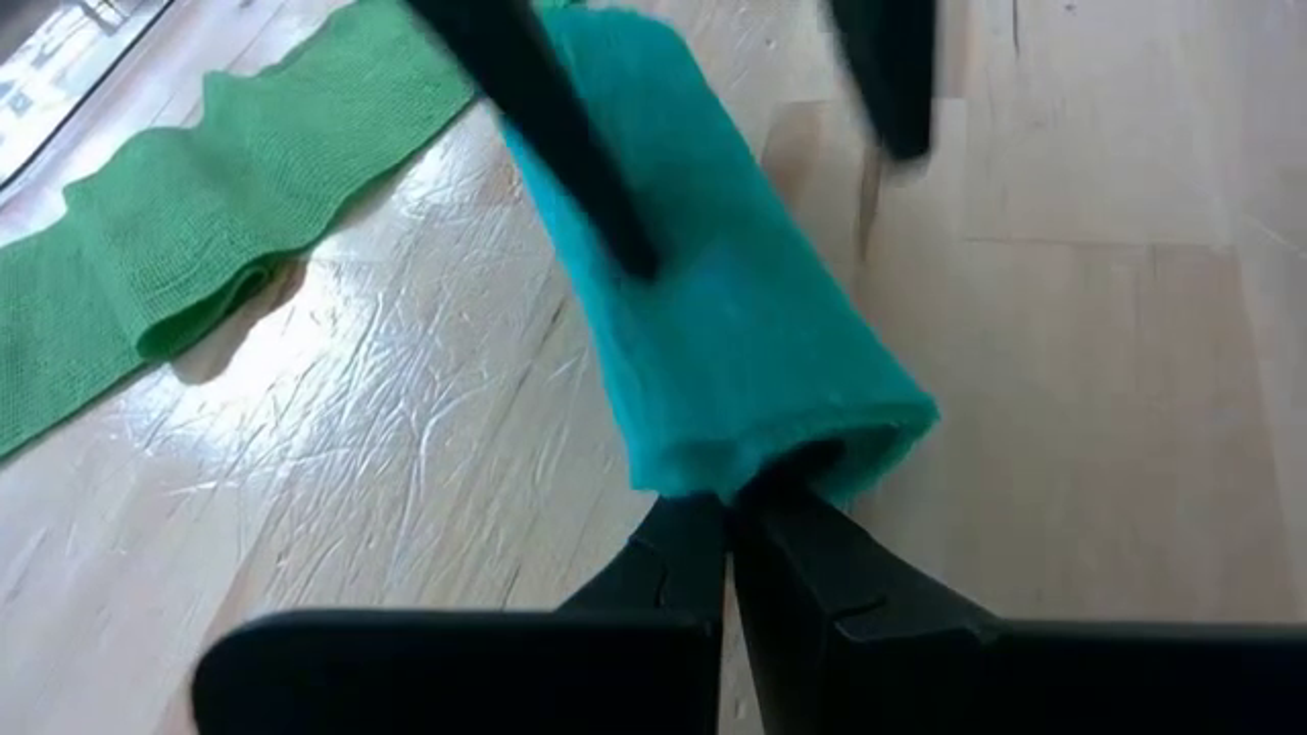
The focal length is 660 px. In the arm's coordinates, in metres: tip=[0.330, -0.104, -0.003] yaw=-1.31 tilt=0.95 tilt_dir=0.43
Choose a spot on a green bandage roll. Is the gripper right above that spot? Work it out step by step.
Green bandage roll: at (728, 350)
Where the gripper would land: (718, 487)
Gap right in the picture: about 0.006 m
Gap up in the picture: about 0.010 m
Picture right, in the arm's axes = (cos(yaw), sin(yaw)) = (cos(-1.31), sin(-1.31)) = (0.258, -0.966)
Picture up, in the arm's axes = (-sin(yaw), cos(yaw)) = (0.966, 0.258)
Move = gap right * picture right + gap up * picture up = 0.006 * (0.258, -0.966) + 0.010 * (0.966, 0.258) = (0.011, -0.003) m
Goal = tip + move = (0.330, -0.104) + (0.011, -0.003) = (0.341, -0.107) m
Length of the move = sqrt(0.011^2 + (-0.003)^2) = 0.011 m
Lined up (within 0.02 m)? 0.011 < 0.02, so yes
